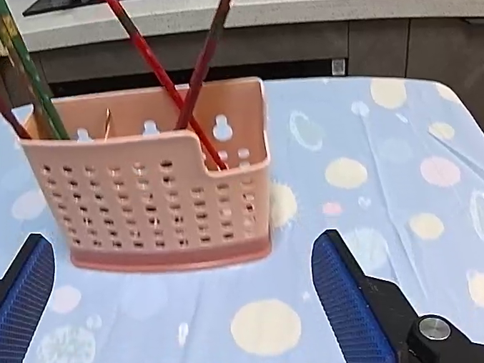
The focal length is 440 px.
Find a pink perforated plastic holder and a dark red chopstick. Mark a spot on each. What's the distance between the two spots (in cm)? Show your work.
Pink perforated plastic holder: pixel (138, 198), depth: about 33.0 cm
Dark red chopstick: pixel (194, 88), depth: about 32.5 cm
Difference across the image: about 9.1 cm
Depth difference = 33.0 - 32.5 = 0.5 cm
Straight-line distance = sqrt(difference across the image^2 + depth difference^2) = sqrt(9.1^2 + 0.5^2) = 9.1 cm
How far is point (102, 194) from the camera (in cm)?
33.1
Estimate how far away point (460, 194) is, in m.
0.38
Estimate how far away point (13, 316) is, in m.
0.09
